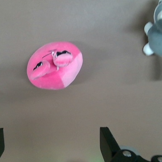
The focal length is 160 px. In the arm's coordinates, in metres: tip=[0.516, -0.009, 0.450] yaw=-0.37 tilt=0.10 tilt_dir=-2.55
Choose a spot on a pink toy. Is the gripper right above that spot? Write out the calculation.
Pink toy: at (54, 65)
Spot straight below the gripper: (64, 70)
Gap right in the picture ≈ -0.027 m
Gap up in the picture ≈ 0.017 m
Picture right, in the arm's axes = (cos(yaw), sin(yaw)) = (cos(-0.37), sin(-0.37)) = (0.932, -0.362)
Picture up, in the arm's axes = (-sin(yaw), cos(yaw)) = (0.362, 0.932)
Move = gap right · picture right + gap up · picture up = -0.027 · (0.932, -0.362) + 0.017 · (0.362, 0.932) = (-0.019, 0.026) m
New position = tip + move = (0.516, -0.009) + (-0.019, 0.026) = (0.497, 0.017) m
Distance to move = √((-0.019)² + 0.026²) = 0.032 m
Lined up (within 0.02 m)? 0.032 ≥ 0.02, so no
